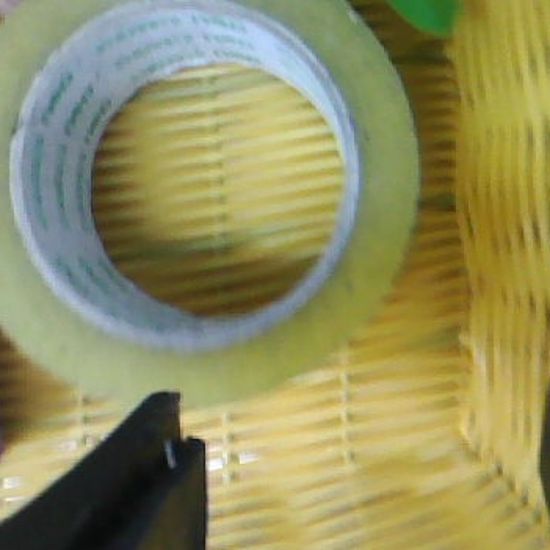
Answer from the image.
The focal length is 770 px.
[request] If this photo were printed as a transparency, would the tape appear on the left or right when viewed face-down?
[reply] right
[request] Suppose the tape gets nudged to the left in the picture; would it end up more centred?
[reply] no
